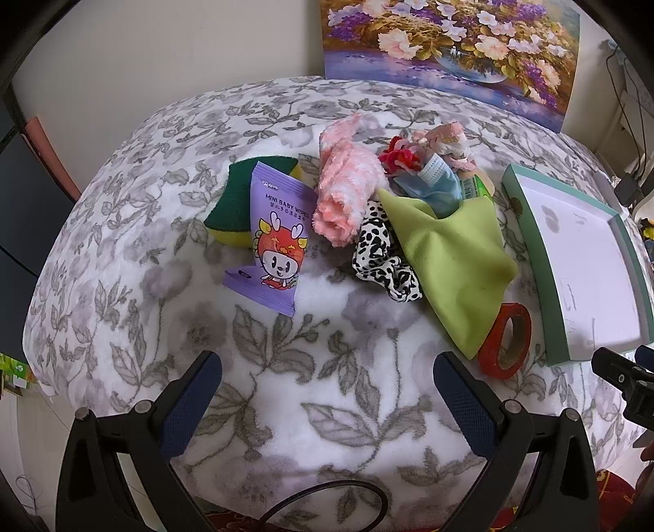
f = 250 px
please estimate depth for the sponge at (229, 204)
[A] 10.0 centimetres
[B] 20.5 centimetres
[C] 2.4 centimetres
[D] 4.9 centimetres
=> [B]
Please compute the straight-line distance between the spotted scrunchie at (384, 262) and the sponge at (229, 204).
[A] 14.3 centimetres
[B] 3.2 centimetres
[C] 6.8 centimetres
=> [A]
Of the spotted scrunchie at (384, 262) and pixel (249, 247), which sits deeper in the scene?
[A] pixel (249, 247)
[B] the spotted scrunchie at (384, 262)
=> [A]
Say the depth of the floral blanket at (285, 368).
[A] 9.0 centimetres
[B] 4.8 centimetres
[C] 2.5 centimetres
[D] 17.0 centimetres
=> [D]
I want to know how far the floral blanket at (285, 368) is from pixel (168, 379).
[A] 3.6 centimetres
[B] 10.4 centimetres
[C] 6.1 centimetres
[D] 2.1 centimetres
=> [B]
